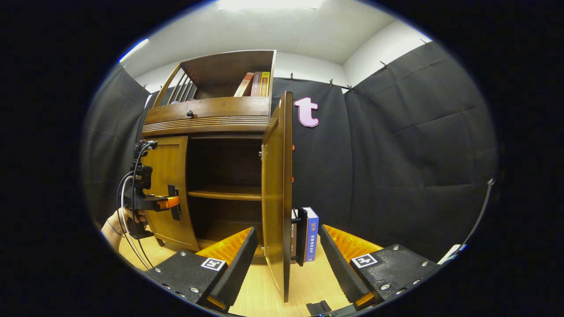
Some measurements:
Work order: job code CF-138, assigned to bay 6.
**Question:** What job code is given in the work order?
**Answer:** CF-138

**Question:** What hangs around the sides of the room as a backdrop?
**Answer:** Black curtains

**Question:** What distance is the spot at [374, 101] from the camera at?
**Answer:** I'd estimate 0.820 m.

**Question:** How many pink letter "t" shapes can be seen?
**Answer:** There is one pink letter "t".

**Question:** What is the distance between the camera and the open cabinet located at [222, 175]?
**Answer:** Roughly 0.806 m from the viewpoint.

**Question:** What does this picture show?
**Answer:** A fisheye view over gripper jaws shows a wooden cabinet with a door standing open, books on its top shelf, and black curtains around it.

**Question:** Find the distance between the spot at [260, 63] and the camera.
**Answer:** Its depth is about 0.642 m.

